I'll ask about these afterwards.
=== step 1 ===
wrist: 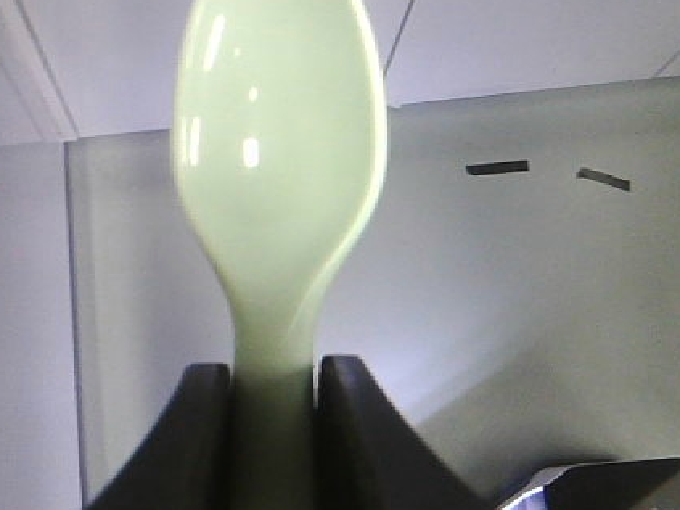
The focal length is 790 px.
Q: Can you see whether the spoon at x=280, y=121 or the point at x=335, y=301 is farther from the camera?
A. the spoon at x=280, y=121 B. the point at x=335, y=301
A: B
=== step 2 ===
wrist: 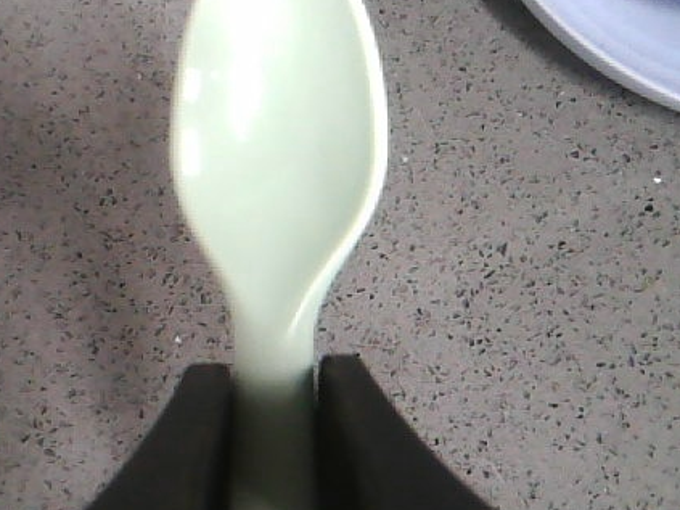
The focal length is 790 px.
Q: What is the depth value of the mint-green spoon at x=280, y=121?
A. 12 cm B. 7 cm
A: A
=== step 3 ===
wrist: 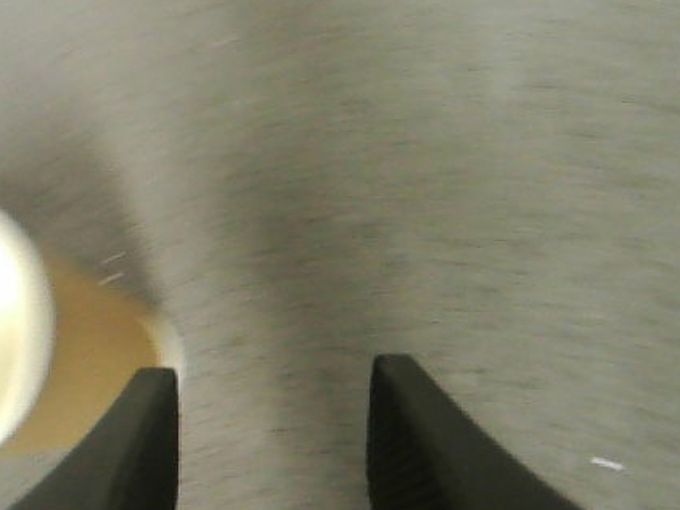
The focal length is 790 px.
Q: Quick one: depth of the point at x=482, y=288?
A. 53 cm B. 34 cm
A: B
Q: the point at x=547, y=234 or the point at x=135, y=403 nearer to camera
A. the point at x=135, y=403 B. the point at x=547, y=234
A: A
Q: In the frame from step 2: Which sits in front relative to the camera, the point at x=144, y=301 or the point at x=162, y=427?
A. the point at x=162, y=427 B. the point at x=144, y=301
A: A
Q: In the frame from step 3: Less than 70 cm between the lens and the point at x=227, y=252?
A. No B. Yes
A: B
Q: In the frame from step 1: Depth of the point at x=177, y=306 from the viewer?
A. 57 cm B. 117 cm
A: B
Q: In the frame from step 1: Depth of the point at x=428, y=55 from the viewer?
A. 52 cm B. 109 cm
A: B
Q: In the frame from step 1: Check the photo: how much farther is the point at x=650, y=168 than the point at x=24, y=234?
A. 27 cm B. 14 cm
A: A
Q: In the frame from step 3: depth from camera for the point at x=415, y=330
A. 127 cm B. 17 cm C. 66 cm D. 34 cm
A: D
